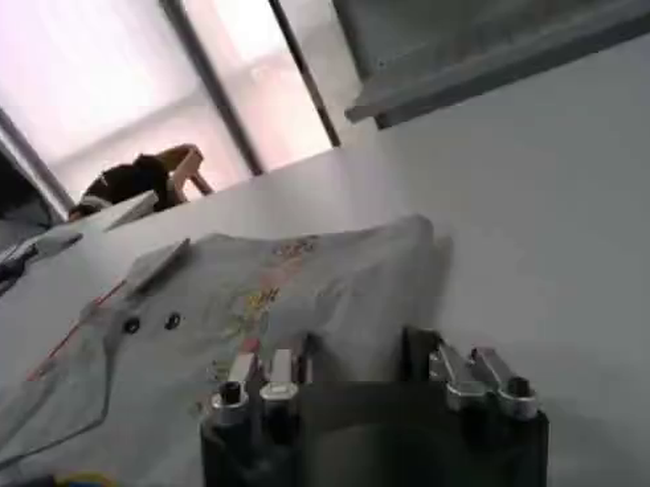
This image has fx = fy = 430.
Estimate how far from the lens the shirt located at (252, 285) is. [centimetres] 32.5
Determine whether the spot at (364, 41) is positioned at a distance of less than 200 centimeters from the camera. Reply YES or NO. YES
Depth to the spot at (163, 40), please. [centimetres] 182.9
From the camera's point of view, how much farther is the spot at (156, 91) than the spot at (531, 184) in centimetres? 167.3
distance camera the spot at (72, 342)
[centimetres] 38.4
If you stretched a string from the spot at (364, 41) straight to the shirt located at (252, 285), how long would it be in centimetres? 122.5
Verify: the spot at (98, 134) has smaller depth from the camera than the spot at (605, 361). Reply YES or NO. NO
